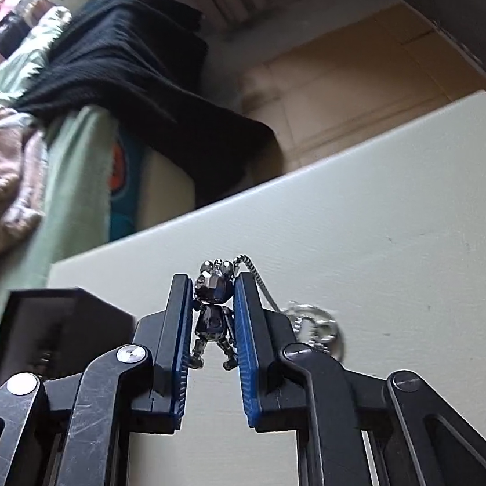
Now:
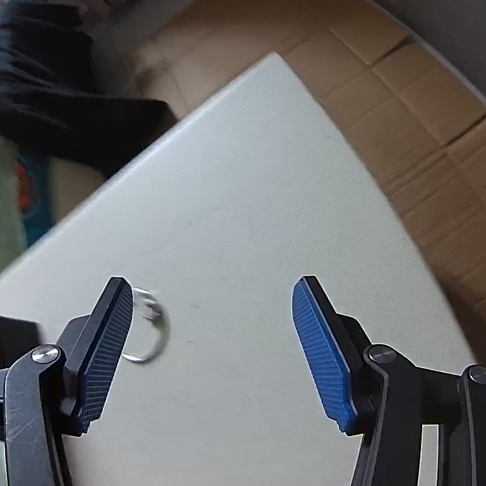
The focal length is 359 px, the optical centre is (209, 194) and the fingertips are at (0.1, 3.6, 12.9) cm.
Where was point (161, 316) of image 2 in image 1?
[337, 340]
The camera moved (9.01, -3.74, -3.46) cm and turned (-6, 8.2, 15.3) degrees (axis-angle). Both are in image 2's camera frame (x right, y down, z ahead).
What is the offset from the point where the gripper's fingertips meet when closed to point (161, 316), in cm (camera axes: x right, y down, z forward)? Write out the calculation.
Same point in image 1: (337, 340)
Lens distortion: too large to triangulate
Depth ≈ 22.6 cm
Right of the camera ≈ -3.2 cm
Down from the camera ≈ 8.1 cm
Offset = (right, down, depth) − fingertips = (-3.2, 8.1, 22.6) − (0.1, 3.6, 12.9) = (-3.3, 4.5, 9.7) cm
Between the fingers? no
